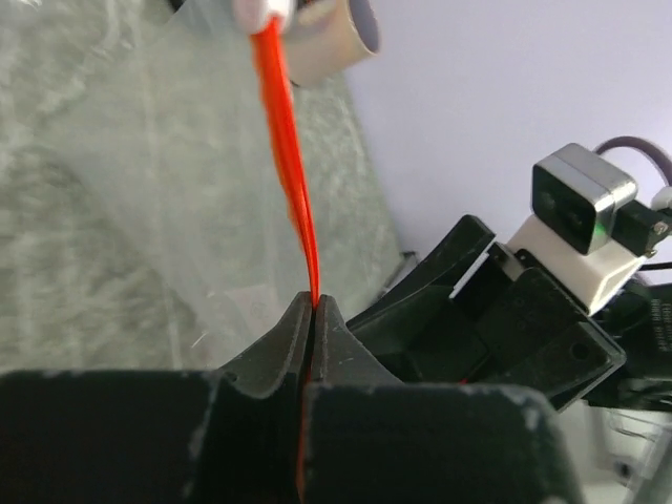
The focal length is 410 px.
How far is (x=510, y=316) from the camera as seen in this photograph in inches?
8.54

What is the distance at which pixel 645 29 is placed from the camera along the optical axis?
21.01 inches

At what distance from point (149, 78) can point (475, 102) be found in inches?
19.58

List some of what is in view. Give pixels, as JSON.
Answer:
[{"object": "zipper", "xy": [287, 147]}]

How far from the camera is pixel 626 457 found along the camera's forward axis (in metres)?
0.74

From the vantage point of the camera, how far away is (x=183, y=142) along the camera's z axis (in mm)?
388

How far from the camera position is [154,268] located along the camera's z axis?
344 mm

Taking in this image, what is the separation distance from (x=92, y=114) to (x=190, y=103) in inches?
4.10

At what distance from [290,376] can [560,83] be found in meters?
0.68

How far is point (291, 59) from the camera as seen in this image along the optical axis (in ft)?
1.71

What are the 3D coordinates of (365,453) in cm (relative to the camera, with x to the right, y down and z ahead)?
(0.2, 1.5, 3.0)

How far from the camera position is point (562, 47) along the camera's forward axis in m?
0.58

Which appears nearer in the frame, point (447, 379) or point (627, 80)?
point (447, 379)

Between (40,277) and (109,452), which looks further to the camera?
(40,277)

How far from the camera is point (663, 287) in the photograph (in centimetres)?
23.7

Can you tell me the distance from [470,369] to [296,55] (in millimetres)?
443

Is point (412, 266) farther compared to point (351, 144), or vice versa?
point (412, 266)

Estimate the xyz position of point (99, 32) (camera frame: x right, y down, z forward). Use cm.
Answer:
(-19.3, -18.2, 33.3)
